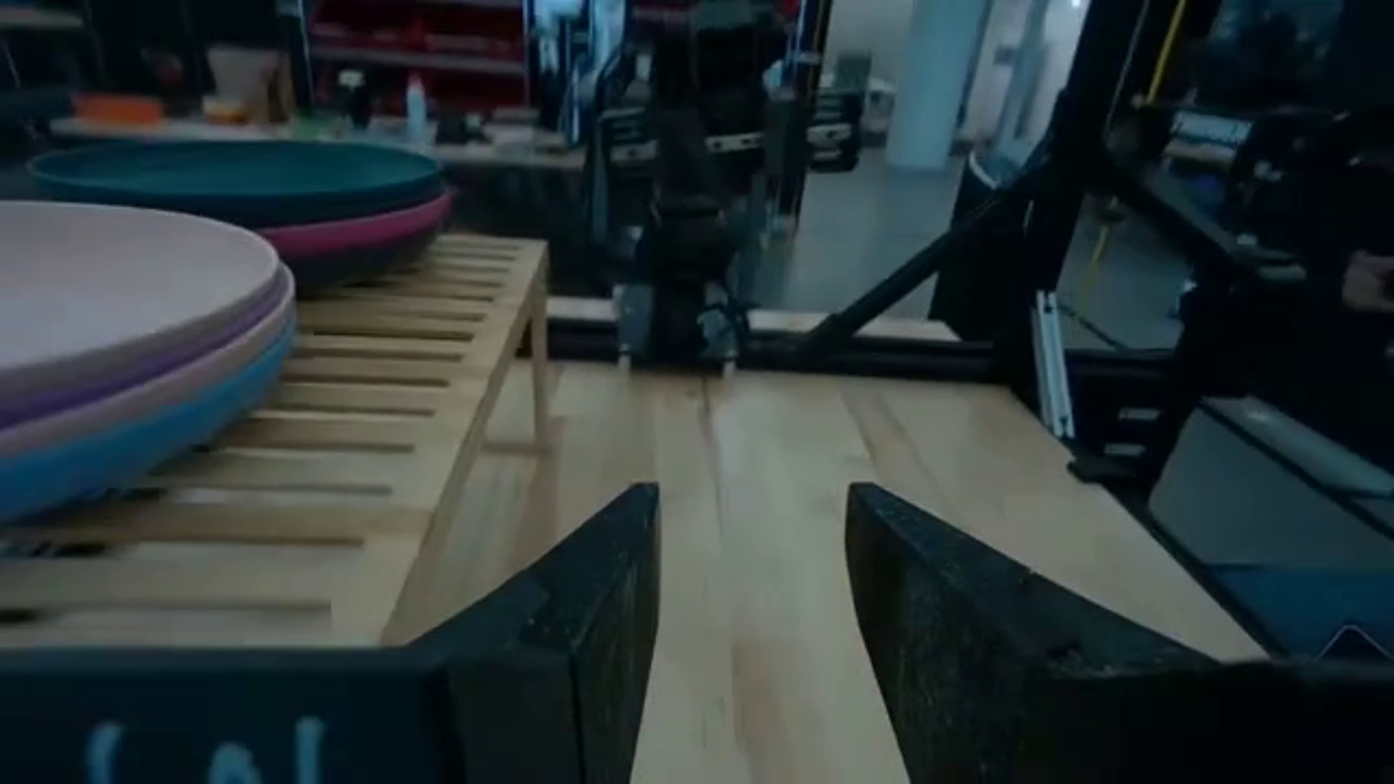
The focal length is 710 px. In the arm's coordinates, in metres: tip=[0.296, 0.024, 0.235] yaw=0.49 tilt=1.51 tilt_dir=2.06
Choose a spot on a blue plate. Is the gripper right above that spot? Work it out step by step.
Blue plate: at (51, 478)
Spot straight below the gripper: below the picture
Error right in the picture ≈ -0.176 m
Error up in the picture ≈ 0.065 m
Picture right, in the arm's axes = (cos(yaw), sin(yaw)) = (cos(0.49), sin(0.49)) = (0.882, 0.471)
Picture up, in the arm's axes = (-sin(yaw), cos(yaw)) = (-0.471, 0.882)
Move = error right * picture right + error up * picture up = -0.176 * (0.882, 0.471) + 0.065 * (-0.471, 0.882) = (-0.186, -0.026) m
New position = tip + move = (0.296, 0.024) + (-0.186, -0.026) = (0.110, -0.002) m
Length of the move = sqrt((-0.186)^2 + (-0.026)^2) = 0.188 m
Lined up (within 0.02 m)? 0.188 >= 0.02, so no
